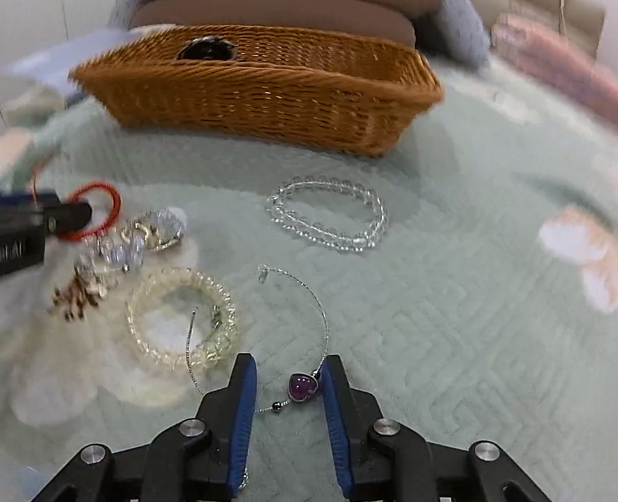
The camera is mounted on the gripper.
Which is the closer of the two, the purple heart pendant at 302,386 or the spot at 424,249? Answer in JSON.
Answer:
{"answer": "purple heart pendant at 302,386"}
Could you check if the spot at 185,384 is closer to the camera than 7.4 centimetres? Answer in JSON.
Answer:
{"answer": false}
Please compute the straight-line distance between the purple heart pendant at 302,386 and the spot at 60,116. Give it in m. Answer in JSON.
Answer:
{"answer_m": 0.372}
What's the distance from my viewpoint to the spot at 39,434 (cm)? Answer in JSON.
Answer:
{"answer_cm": 8.2}
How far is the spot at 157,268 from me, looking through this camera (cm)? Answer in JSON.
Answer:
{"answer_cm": 14.4}
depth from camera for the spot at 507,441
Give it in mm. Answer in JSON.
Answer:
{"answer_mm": 100}
